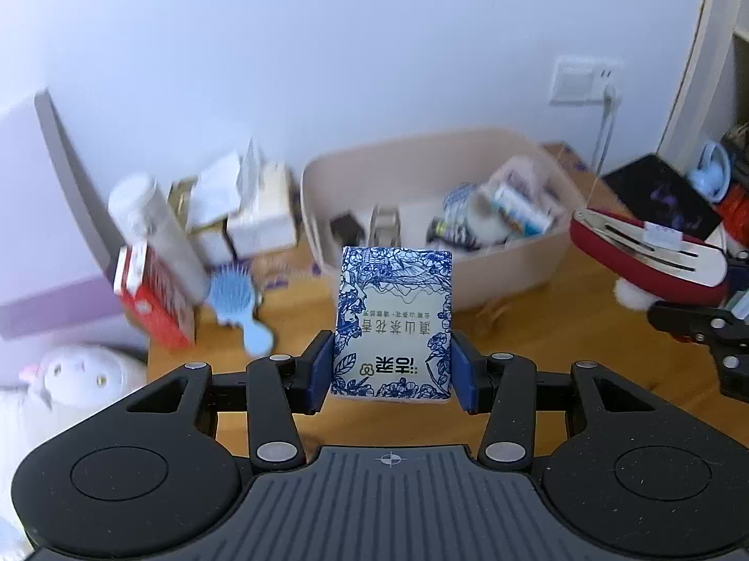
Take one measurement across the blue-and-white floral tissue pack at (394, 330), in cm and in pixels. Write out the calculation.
Actual size ≈ 5.3 cm
Opposite edges: (390, 401), (399, 248)
Size in the image = sqrt((399 - 390)^2 + (401 - 248)^2) = 153 px
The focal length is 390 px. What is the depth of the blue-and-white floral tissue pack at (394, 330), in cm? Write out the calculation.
Distance from the camera = focal length * actual size / size in the image = 390 * 5.3 / 153 = 13.5 cm
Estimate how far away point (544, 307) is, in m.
0.433
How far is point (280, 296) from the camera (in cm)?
46.7
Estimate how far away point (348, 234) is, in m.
0.497
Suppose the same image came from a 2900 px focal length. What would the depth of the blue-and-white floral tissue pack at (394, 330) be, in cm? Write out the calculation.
Distance from the camera = focal length * actual size / size in the image = 2900 * 5.3 / 153 = 100.5 cm
